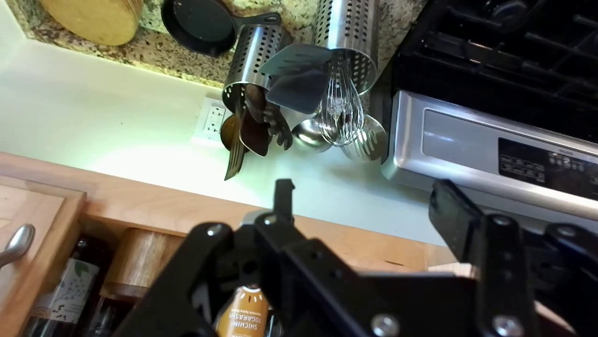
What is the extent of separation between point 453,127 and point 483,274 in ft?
2.16

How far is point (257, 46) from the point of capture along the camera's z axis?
0.70 metres

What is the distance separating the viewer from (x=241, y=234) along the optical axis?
12.1 cm

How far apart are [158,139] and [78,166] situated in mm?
150

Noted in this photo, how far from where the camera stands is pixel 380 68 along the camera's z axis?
2.618 ft

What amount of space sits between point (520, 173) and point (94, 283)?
747 millimetres

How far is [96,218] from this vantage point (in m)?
0.32

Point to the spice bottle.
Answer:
(245, 312)

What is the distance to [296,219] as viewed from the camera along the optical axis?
358 millimetres

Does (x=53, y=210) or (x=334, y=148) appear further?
(x=334, y=148)

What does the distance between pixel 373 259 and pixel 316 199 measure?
37.1cm

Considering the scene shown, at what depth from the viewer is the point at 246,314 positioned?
0.34 m

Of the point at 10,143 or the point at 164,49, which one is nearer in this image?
the point at 10,143

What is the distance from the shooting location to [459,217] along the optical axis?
13.8 centimetres

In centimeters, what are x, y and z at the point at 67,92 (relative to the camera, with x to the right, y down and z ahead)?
(-48.4, -15.8, 70.9)

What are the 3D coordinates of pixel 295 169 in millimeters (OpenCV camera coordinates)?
(-11, 0, 747)

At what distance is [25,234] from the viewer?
273 mm

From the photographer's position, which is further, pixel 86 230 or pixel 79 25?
pixel 79 25
